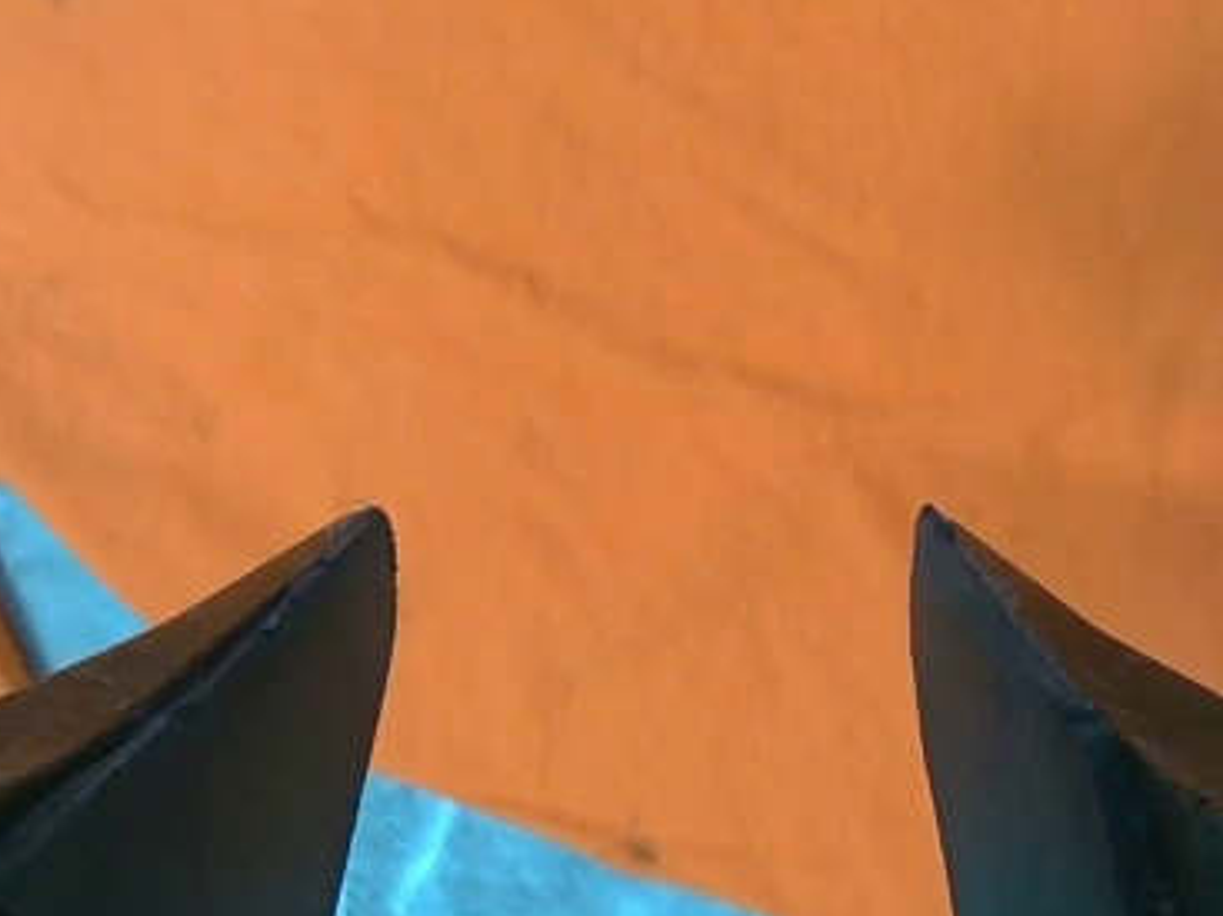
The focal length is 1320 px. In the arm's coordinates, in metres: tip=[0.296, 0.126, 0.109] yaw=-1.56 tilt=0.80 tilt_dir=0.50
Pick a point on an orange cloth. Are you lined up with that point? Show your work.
Orange cloth: pixel (648, 91)
Going straight down, the gripper lands at: (915, 389)
Offset right in the image ≈ -0.053 m
Offset up in the image ≈ 0.054 m
Image right, in the arm's axes = (cos(yaw), sin(yaw)) = (cos(-1.56), sin(-1.56)) = (0.011, -1.000)
Image up, in the arm's axes = (-sin(yaw), cos(yaw)) = (1.000, 0.011)
Move = offset right × image right + offset up × image up = -0.053 × (0.011, -1.000) + 0.054 × (1.000, 0.011) = (0.053, 0.054) m
New position = tip + move = (0.296, 0.126) + (0.053, 0.054) = (0.349, 0.180) m
Length of the move = √(0.053² + 0.054²) = 0.076 m
Lined up (within 0.02 m)? 0.076 ≥ 0.02, so no
